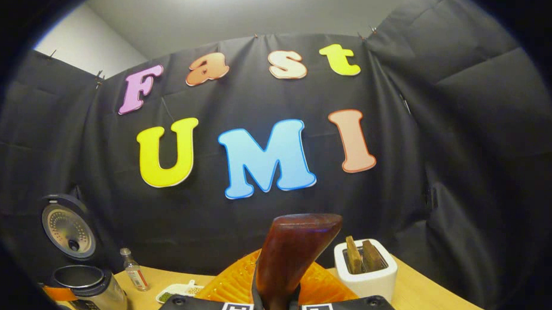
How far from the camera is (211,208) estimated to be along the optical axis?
691 mm

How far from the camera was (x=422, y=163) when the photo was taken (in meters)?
0.686

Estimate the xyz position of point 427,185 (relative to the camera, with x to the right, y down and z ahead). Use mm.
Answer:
(688, 139, 652)

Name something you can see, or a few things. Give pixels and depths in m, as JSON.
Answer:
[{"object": "wooden spoon", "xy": [291, 255], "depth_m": 0.072}, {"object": "chopstick holder", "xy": [369, 279], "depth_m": 0.247}]

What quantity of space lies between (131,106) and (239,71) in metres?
0.617

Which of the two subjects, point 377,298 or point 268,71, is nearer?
point 377,298

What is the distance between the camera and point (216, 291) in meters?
0.074

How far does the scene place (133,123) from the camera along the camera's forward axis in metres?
0.757

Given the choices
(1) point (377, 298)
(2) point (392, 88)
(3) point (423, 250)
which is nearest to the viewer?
(1) point (377, 298)

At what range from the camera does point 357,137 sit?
2.527 feet

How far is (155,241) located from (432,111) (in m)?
1.416

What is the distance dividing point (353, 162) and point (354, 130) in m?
0.166

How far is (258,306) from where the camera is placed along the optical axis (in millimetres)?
63

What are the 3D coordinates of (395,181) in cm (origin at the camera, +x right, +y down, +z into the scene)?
(52.2, 12.0, 71.2)

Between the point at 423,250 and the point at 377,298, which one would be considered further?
the point at 423,250

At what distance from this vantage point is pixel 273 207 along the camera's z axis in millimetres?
693

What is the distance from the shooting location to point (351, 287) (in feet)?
0.816

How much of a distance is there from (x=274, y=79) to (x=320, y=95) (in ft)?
0.757
